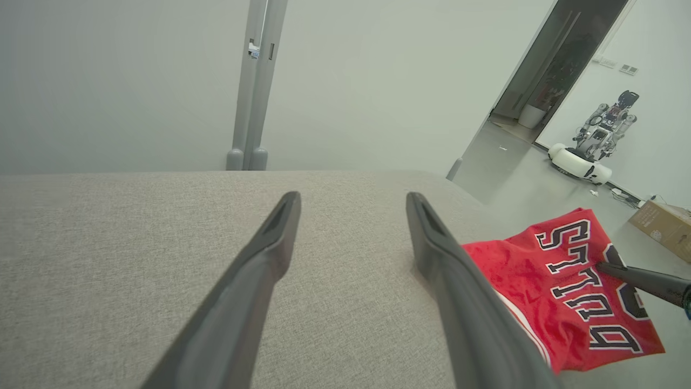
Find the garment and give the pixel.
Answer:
(561, 291)

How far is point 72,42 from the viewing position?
41.1cm

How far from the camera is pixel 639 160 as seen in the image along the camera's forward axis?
2845 millimetres

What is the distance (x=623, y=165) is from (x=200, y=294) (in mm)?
4401

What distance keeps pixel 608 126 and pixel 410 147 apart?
11.926 ft

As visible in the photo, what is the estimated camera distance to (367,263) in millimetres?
296

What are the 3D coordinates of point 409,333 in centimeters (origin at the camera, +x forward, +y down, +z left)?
(24.1, 13.7, -6.0)

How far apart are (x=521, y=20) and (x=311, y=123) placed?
33.84 inches

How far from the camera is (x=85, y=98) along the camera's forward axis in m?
0.462

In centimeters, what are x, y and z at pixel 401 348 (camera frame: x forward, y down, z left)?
(22.7, 14.3, -5.0)

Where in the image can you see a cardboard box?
(663,227)

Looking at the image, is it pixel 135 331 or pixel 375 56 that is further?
pixel 375 56

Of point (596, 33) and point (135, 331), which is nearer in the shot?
point (135, 331)

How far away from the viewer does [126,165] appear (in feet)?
1.839

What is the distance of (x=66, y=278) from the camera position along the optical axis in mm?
183

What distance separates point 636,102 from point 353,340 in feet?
14.151

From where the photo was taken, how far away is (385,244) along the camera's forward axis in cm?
33.2

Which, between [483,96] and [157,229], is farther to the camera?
[483,96]

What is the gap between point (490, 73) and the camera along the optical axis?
1.018 meters
